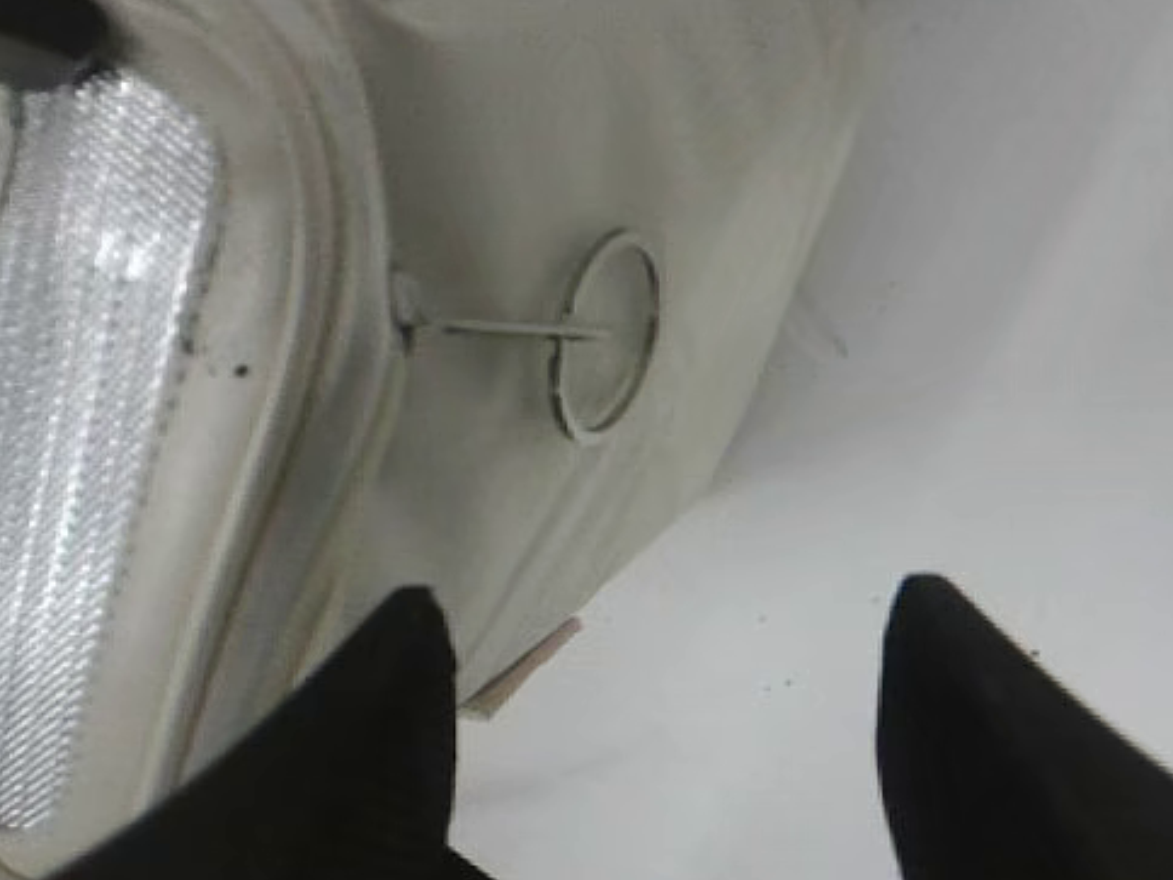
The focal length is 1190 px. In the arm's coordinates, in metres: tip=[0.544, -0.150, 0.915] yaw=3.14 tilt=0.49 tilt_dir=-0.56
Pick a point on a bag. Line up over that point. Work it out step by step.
Bag: pixel (374, 282)
Spot straight below the gripper: (923, 448)
Error right in the image ≈ -0.026 m
Error up in the image ≈ 0.041 m
Image right, in the arm's axes = (cos(yaw), sin(yaw)) = (cos(3.14), sin(3.14)) = (-1.000, 0.002)
Image up, in the arm's axes = (-sin(yaw), cos(yaw)) = (-0.002, -1.000)
Move = error right · image right + error up · image up = -0.026 · (-1.000, 0.002) + 0.041 · (-0.002, -1.000) = (0.026, -0.041) m
New position = tip + move = (0.544, -0.150) + (0.026, -0.041) = (0.570, -0.191) m
Distance to move = √(0.026² + (-0.041)²) = 0.049 m
Lined up before the move (within 0.02 m)? 0.049 ≥ 0.02, so no
